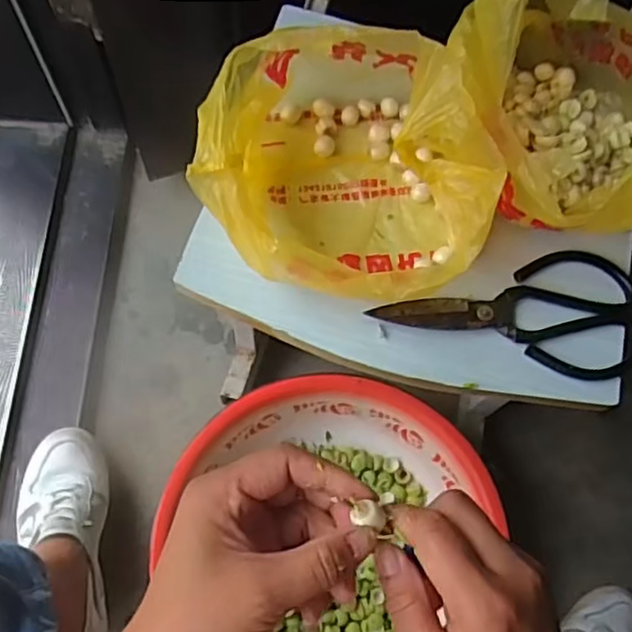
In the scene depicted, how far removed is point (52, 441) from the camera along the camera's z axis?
74.7cm

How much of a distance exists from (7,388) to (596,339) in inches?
25.80

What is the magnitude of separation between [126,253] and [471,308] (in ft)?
1.831

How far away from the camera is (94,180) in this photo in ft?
2.977

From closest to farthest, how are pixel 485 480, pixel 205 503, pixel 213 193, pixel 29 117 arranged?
pixel 205 503 < pixel 213 193 < pixel 485 480 < pixel 29 117

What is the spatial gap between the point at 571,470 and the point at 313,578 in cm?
66.9

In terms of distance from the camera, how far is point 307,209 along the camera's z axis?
0.510m

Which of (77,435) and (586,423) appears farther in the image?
(586,423)

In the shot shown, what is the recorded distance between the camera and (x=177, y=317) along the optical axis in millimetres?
866

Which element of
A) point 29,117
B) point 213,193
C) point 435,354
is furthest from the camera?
point 29,117

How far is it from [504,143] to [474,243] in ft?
0.261

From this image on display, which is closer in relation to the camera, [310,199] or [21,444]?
[310,199]

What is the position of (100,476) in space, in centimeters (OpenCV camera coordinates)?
(-24.7, 18.3, 74.6)

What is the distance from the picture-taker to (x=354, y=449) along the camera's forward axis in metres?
0.793

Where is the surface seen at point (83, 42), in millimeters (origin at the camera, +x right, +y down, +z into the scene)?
(-311, -365, 868)

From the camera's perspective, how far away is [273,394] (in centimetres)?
71.0

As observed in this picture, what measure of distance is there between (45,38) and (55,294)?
1.106 feet

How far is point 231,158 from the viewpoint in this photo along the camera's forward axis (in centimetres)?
41.4

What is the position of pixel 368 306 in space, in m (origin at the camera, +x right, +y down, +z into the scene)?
(0.039, -0.007, 0.478)

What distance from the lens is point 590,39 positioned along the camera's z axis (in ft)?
1.761

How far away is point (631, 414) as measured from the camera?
866 millimetres

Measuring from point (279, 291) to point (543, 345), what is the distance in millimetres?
199
